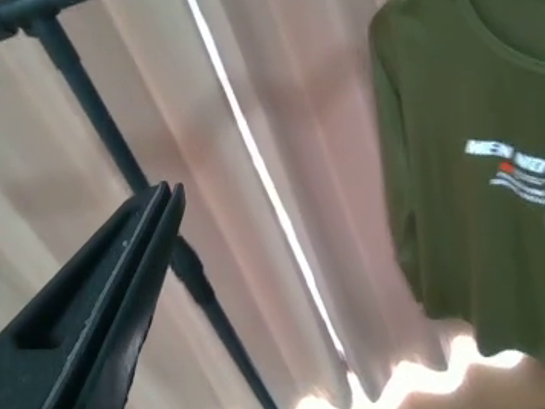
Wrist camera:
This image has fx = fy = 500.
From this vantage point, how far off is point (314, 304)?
about 1052 mm
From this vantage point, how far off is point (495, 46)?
about 547 mm
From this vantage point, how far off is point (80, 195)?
about 861 mm
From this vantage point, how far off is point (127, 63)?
about 758 mm
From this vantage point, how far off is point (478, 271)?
about 761 mm
